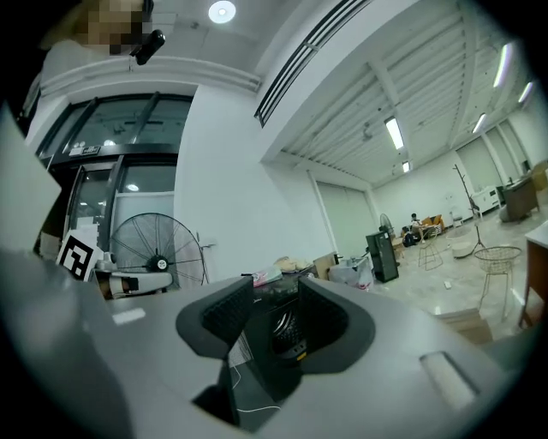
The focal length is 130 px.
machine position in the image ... column 276, row 293
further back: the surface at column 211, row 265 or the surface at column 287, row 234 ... surface at column 287, row 234
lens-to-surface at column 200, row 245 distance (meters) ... 1.19
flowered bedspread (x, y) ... no flowered bedspread visible
